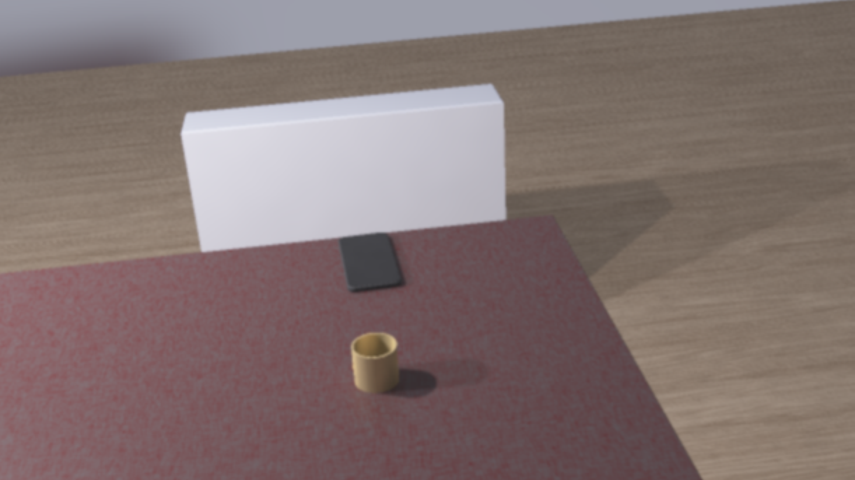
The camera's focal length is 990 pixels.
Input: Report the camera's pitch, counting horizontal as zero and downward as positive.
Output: 28 degrees
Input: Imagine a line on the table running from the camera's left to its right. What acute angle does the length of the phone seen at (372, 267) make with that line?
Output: 80 degrees
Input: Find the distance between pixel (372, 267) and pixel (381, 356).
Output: 10.3 inches
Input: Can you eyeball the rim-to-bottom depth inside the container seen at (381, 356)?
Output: 1.5 inches
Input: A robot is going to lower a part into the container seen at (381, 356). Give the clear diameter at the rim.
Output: 1.8 inches
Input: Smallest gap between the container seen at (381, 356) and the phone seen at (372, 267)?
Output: 6.6 inches
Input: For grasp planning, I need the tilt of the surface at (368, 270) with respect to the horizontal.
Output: 0 degrees
